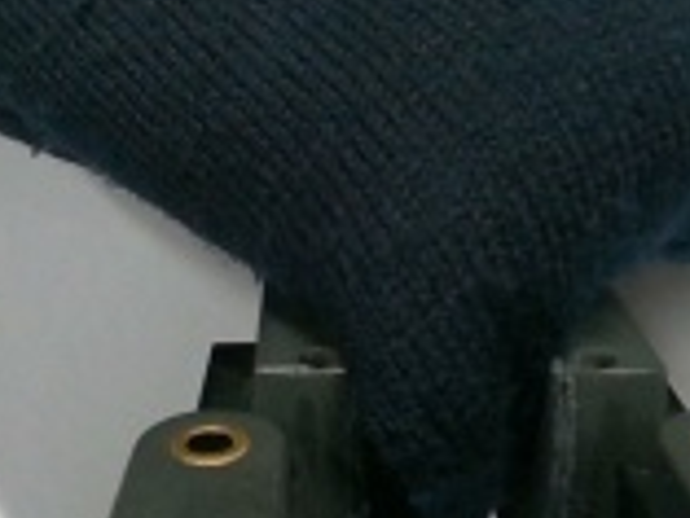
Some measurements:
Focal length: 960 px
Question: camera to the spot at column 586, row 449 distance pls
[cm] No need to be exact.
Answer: 7 cm

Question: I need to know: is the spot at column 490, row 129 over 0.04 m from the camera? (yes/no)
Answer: yes

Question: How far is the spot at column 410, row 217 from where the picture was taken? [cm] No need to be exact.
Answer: 8 cm

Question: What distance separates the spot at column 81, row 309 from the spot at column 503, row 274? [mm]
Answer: 117 mm

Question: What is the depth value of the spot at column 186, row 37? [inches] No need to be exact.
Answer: 3 in

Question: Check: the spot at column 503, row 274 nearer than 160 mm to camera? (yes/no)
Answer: yes

